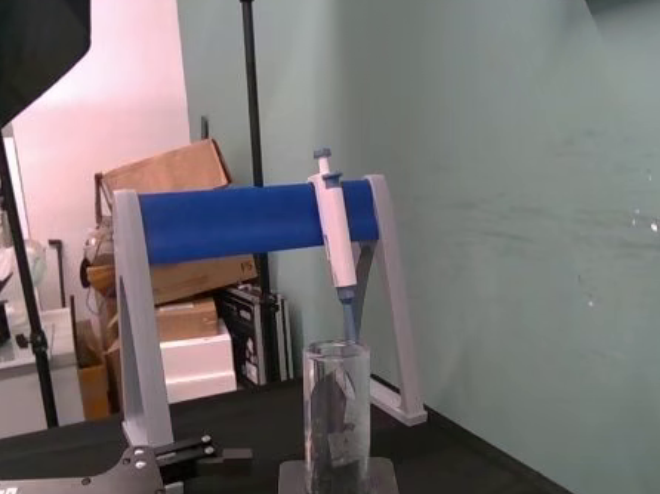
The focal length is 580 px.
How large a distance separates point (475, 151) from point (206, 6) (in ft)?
5.11

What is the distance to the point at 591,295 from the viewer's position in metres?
0.82

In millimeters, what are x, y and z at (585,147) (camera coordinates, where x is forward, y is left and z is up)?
(797, -339, 133)

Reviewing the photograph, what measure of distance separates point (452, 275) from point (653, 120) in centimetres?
44.9

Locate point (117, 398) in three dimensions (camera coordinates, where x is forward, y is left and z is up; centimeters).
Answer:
(200.7, 75.3, -53.8)

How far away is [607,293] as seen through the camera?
792mm

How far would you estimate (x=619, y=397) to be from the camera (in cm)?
79.4

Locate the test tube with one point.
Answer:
(335, 454)

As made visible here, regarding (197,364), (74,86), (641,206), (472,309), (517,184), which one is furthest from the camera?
(74,86)

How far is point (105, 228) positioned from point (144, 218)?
5.089ft

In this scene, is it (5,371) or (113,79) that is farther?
(113,79)

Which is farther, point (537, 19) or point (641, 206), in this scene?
point (537, 19)

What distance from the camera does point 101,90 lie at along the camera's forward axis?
8.025 feet

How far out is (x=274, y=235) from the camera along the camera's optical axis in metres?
0.60

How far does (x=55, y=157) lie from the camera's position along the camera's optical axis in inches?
94.44

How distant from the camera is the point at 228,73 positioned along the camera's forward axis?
204.9cm

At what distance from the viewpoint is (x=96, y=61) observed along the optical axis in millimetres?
2428

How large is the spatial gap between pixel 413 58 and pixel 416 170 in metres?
0.21
